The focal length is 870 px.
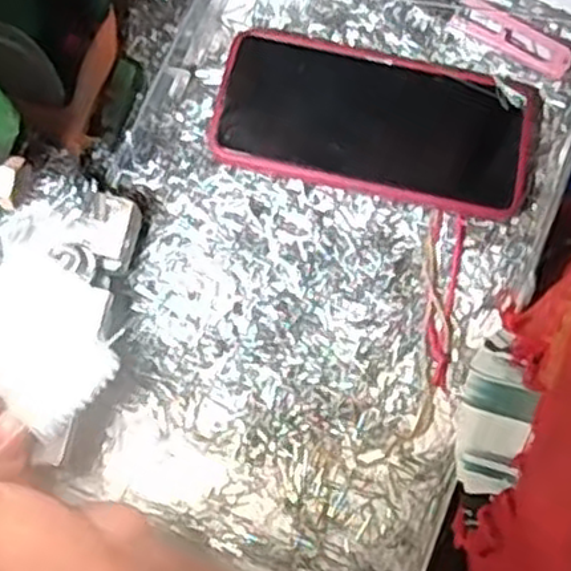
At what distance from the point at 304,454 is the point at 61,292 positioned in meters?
0.140

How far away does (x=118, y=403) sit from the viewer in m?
0.428

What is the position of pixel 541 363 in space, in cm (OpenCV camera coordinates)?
(10.7, 3.3, 36.0)

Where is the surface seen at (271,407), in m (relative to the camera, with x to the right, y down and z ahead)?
(-0.007, 0.059, 0.426)

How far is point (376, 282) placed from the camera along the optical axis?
44.0cm

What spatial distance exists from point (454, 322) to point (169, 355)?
0.144 metres

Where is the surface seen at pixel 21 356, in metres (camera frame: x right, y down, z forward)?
(-0.108, 0.029, 0.362)

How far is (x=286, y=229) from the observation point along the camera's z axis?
438 mm

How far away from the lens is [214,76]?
467 millimetres

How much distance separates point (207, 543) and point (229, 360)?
86mm

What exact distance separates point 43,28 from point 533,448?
1.009ft

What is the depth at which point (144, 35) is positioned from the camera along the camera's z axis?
0.480m

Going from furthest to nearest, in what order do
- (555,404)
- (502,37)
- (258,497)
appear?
(502,37) → (258,497) → (555,404)

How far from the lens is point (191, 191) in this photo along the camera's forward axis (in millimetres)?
434

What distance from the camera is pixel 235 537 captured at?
414mm

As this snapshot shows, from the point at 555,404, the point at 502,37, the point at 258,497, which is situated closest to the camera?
the point at 555,404

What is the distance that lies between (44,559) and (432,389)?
208 mm

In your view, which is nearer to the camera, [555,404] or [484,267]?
[555,404]

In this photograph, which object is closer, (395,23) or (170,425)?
(170,425)

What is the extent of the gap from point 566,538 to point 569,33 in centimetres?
29.1

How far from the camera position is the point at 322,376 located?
43.0cm

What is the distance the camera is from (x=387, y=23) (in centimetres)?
47.2
